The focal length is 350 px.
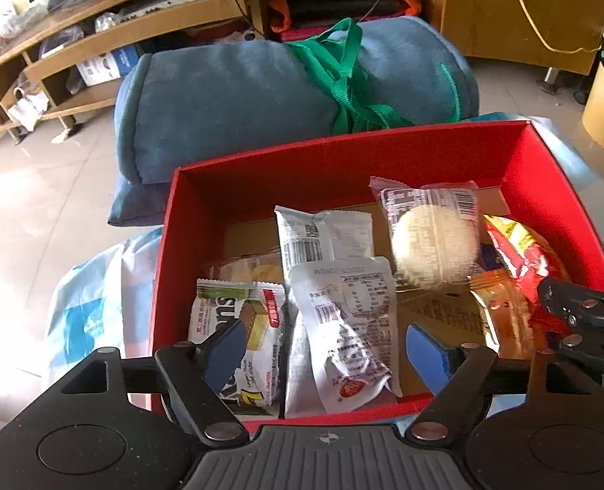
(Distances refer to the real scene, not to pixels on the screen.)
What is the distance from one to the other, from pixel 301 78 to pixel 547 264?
0.257m

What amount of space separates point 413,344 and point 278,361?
0.290ft

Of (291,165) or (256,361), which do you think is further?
(291,165)

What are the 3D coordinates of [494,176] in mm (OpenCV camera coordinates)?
(168, -61, 272)

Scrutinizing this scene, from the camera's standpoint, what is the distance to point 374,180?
0.831 feet

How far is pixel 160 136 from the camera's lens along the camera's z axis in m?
0.253

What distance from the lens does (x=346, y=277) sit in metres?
0.203

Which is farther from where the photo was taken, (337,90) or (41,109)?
(41,109)

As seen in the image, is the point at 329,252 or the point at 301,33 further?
the point at 301,33

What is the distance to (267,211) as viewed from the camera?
29.2 cm

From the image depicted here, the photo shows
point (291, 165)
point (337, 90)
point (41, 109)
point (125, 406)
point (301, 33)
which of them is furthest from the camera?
point (41, 109)

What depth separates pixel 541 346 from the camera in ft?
0.578

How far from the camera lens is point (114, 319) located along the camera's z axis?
269 mm

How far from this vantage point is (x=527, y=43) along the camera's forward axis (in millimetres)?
578

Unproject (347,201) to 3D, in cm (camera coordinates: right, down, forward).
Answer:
(3.7, -3.6, 28.5)

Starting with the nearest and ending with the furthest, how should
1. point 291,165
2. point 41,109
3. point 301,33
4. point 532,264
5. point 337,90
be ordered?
1. point 532,264
2. point 291,165
3. point 337,90
4. point 301,33
5. point 41,109

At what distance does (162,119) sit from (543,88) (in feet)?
3.294

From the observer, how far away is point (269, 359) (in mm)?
191

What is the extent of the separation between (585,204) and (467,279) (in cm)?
18.1

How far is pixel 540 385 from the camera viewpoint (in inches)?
2.56

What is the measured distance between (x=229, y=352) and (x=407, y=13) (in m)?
0.782

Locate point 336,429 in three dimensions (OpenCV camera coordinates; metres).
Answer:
(0.006, 0.036, 0.061)

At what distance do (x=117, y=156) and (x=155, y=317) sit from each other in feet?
0.464
